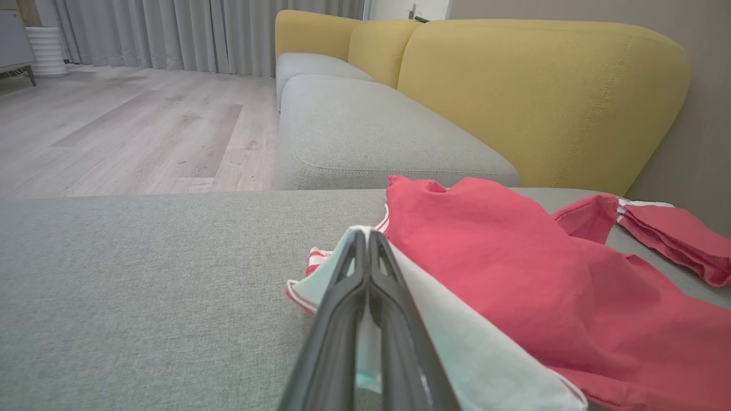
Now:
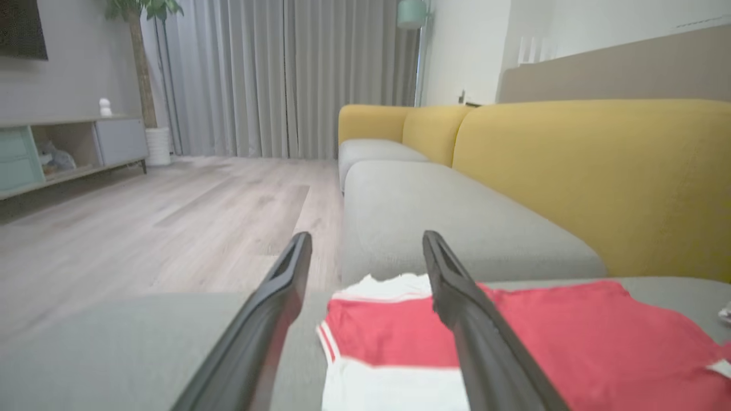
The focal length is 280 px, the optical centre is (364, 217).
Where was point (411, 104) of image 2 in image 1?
[359, 16]
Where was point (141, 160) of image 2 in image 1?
[26, 67]
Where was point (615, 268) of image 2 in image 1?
[529, 184]
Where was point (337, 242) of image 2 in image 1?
[274, 164]
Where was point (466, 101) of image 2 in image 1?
[415, 16]
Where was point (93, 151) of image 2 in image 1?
out of view
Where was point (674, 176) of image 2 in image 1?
[590, 96]
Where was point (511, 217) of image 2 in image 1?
[445, 134]
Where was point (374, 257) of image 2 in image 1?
[306, 167]
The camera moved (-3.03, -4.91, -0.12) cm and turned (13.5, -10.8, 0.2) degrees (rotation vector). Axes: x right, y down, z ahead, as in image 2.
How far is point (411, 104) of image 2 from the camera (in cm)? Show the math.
In image 1: (359, 16)
Lens distortion: small
Corrected for the turn = (359, 16) rotated by (-13.5, 10.8, -0.2) degrees = (409, 101)
Disparity in y = 101 - 104 = -3 px, too small to triangulate
Estimated depth ≈ 347.0 cm
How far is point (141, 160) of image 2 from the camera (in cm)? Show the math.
In image 1: (26, 67)
Lens distortion: too large to triangulate
Estimated depth ≈ 239.8 cm
